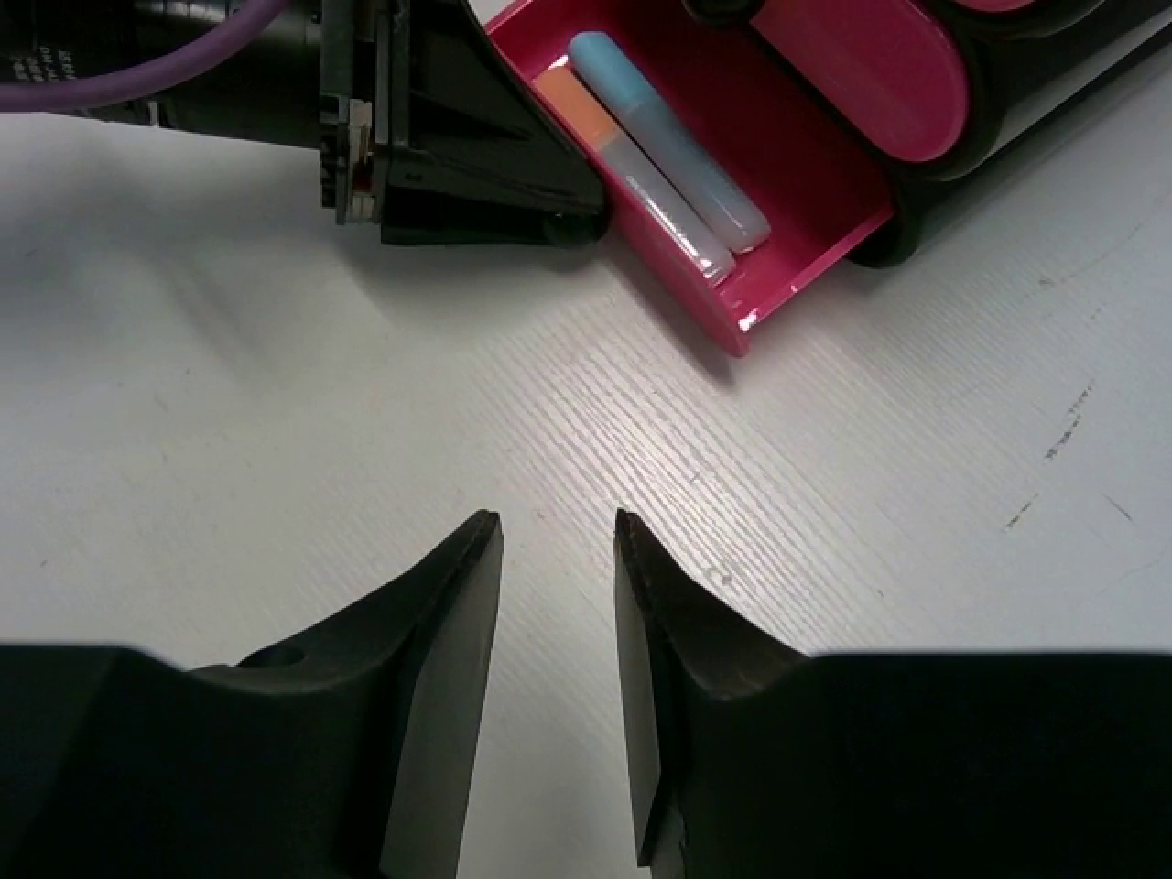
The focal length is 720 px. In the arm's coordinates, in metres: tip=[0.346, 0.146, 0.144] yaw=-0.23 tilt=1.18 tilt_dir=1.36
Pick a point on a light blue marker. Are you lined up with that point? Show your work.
Light blue marker: at (599, 63)
Spot straight below the gripper: (585, 591)
Error right in the image ≈ 0.007 m
Error up in the image ≈ 0.211 m
Image right, in the arm's axes = (cos(yaw), sin(yaw)) = (cos(-0.23), sin(-0.23)) = (0.974, -0.228)
Image up, in the arm's axes = (-sin(yaw), cos(yaw)) = (0.228, 0.974)
Move = error right × image right + error up × image up = 0.007 × (0.974, -0.228) + 0.211 × (0.228, 0.974) = (0.055, 0.204) m
New position = tip + move = (0.346, 0.146) + (0.055, 0.204) = (0.401, 0.350) m
Length of the move = √(0.055² + 0.204²) = 0.211 m
Lined up (within 0.02 m)? 0.211 ≥ 0.02, so no
